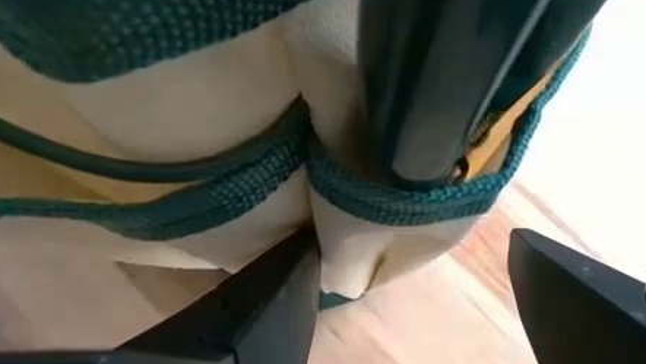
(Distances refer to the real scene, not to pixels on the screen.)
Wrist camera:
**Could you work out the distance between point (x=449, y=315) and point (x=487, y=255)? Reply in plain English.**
Roughly 3.0 centimeters in a straight line.

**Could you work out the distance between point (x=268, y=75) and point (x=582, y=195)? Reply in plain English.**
Roughly 18.4 centimeters in a straight line.

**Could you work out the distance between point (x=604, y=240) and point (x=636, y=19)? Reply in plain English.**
Roughly 15.4 centimeters in a straight line.

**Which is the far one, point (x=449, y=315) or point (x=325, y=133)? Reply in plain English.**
Point (x=449, y=315) is farther.

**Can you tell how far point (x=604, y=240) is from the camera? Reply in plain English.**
Around 19.0 centimeters.

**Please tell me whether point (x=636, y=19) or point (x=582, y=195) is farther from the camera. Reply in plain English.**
Point (x=636, y=19) is further.

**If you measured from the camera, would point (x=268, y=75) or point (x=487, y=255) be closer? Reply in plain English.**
Pretty sure it's point (x=268, y=75).

